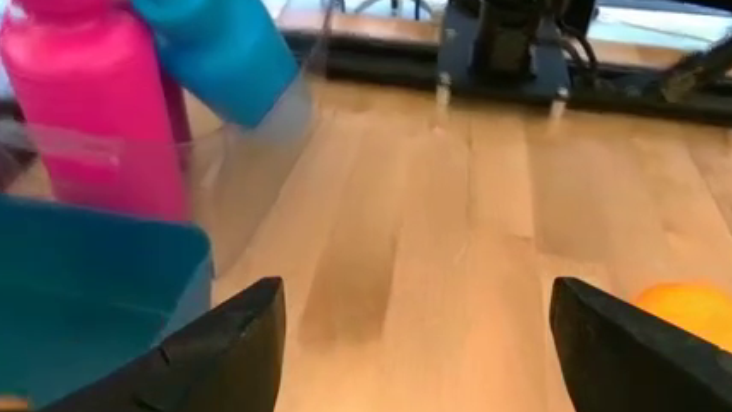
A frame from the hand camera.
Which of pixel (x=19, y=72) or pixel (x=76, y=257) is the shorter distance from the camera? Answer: pixel (x=19, y=72)
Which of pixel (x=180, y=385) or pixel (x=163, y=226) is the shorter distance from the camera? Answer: pixel (x=180, y=385)
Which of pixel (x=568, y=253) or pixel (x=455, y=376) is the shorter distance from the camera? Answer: pixel (x=455, y=376)
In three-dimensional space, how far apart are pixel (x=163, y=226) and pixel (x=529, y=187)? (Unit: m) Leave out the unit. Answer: 0.276
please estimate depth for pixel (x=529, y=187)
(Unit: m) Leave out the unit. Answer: 0.430
